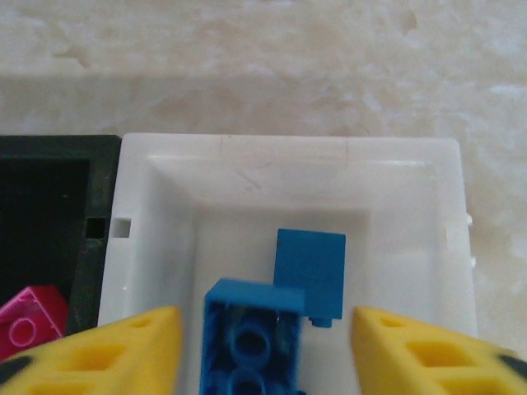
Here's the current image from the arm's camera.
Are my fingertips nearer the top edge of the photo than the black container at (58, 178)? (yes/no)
No.
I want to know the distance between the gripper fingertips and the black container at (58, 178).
~113 millimetres.
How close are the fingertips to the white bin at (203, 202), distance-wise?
~109 millimetres.
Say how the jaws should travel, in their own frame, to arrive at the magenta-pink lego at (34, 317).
Left by 116 millimetres; down by 50 millimetres; forward by 51 millimetres.
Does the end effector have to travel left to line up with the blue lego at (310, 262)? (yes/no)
No.
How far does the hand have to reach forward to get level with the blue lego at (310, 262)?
~52 millimetres.
